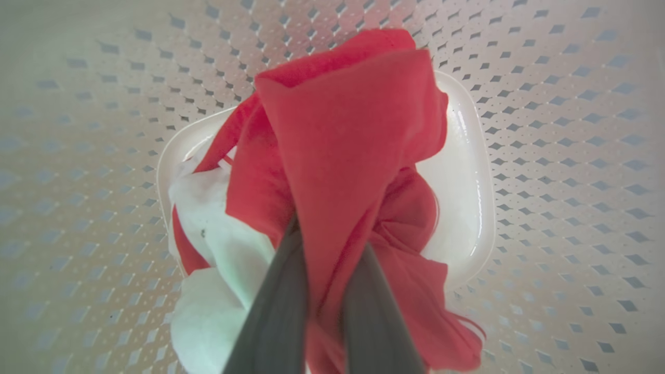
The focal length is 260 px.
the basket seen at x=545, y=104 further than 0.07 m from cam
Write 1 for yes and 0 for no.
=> 1
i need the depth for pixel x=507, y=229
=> 0.220 m
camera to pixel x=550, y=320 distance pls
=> 0.166 m
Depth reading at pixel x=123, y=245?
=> 0.137 m
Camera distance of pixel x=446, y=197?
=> 0.229 m
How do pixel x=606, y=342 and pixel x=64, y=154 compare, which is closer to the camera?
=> pixel x=64, y=154
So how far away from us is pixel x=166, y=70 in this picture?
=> 0.119 m
